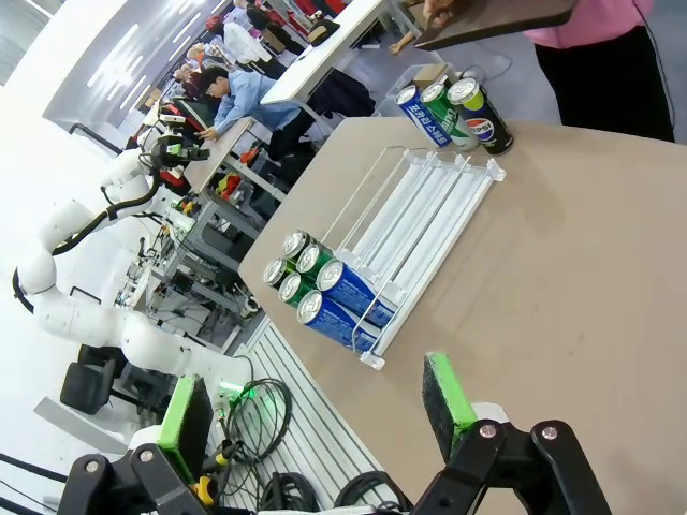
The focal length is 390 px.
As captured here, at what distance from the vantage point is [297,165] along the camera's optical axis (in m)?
2.96

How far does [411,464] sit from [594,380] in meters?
0.25

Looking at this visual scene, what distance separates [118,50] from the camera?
3.46 metres

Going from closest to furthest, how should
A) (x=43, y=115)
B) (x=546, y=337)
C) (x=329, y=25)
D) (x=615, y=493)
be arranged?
(x=615, y=493) → (x=546, y=337) → (x=329, y=25) → (x=43, y=115)

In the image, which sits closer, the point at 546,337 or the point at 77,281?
the point at 546,337

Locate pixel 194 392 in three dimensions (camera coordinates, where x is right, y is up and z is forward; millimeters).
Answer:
(-50, -42, 121)

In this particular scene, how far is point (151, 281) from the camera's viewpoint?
96.70 inches

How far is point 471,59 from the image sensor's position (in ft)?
8.36

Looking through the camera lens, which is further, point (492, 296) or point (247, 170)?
point (247, 170)

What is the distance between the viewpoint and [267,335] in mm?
1137

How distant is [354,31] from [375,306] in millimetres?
1855

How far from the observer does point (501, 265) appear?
1.700 feet

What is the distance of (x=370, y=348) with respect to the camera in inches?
23.39

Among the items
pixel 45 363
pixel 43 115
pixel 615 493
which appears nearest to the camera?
pixel 615 493

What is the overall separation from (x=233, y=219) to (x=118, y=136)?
2.54 meters

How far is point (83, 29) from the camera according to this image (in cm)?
303.0

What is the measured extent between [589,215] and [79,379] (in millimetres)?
3716

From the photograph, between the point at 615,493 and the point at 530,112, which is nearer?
the point at 615,493

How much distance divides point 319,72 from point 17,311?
10.657 ft

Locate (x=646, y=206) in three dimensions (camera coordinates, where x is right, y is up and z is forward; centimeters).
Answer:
(38.4, 7.7, 38.5)

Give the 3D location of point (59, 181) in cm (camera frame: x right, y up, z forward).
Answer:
(-275.1, 82.4, 300.1)

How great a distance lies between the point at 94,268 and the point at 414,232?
2777 millimetres

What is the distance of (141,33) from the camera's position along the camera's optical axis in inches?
139.05
